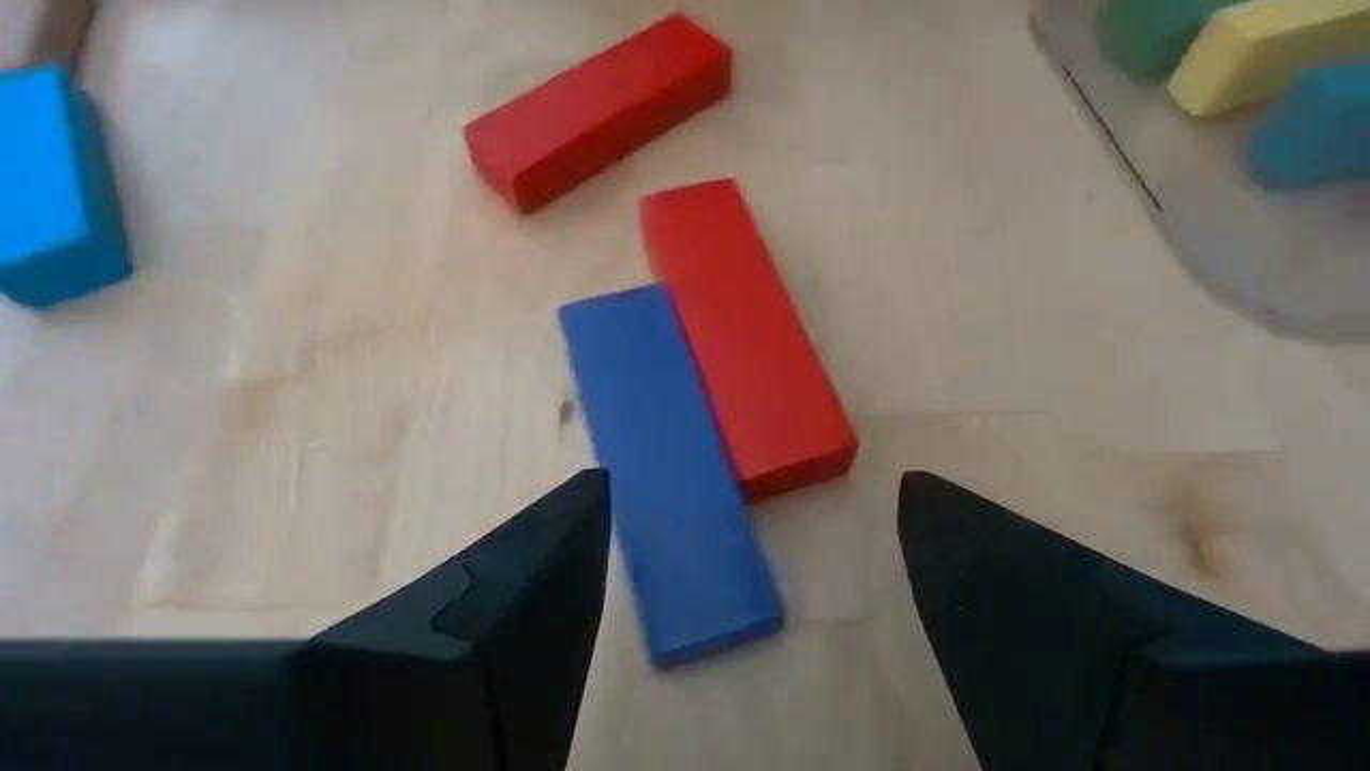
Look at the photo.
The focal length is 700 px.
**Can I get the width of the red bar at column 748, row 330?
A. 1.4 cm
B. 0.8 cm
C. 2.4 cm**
C.

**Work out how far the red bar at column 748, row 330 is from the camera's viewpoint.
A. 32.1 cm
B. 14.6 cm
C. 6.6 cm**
B.

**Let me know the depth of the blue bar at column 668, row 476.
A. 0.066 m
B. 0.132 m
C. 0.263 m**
B.

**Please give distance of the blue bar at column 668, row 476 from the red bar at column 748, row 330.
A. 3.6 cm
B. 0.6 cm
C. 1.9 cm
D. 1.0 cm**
A.

